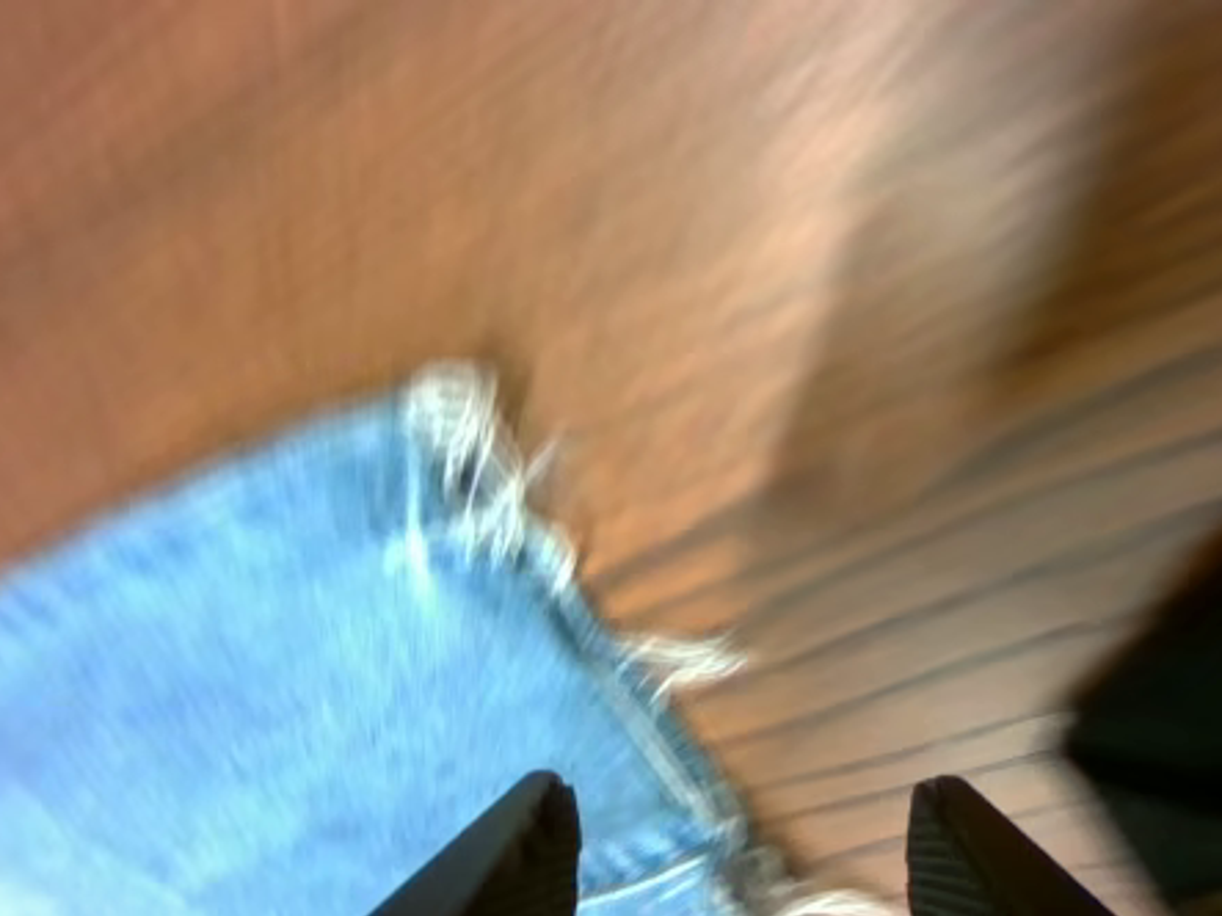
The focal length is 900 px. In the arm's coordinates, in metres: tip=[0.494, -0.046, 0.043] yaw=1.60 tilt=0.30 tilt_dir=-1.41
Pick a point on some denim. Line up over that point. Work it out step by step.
Denim: at (205, 721)
Going straight down, the gripper lands at: (838, 573)
Error right in the picture ≈ -0.149 m
Error up in the picture ≈ -0.070 m
Picture right, in the arm's axes = (cos(yaw), sin(yaw)) = (cos(1.60), sin(1.60)) = (-0.029, 1.000)
Picture up, in the arm's axes = (-sin(yaw), cos(yaw)) = (-1.000, -0.029)
Move = error right × picture right + error up × picture up = -0.149 × (-0.029, 1.000) + (-0.070) × (-1.000, -0.029) = (0.074, -0.147) m
Goal = tip + move = (0.494, -0.046) + (0.074, -0.147) = (0.568, -0.193) m
Distance to move = √(0.074² + (-0.147)²) = 0.165 m
Lined up before moving (within 0.02 m)? 0.165 ≥ 0.02, so no
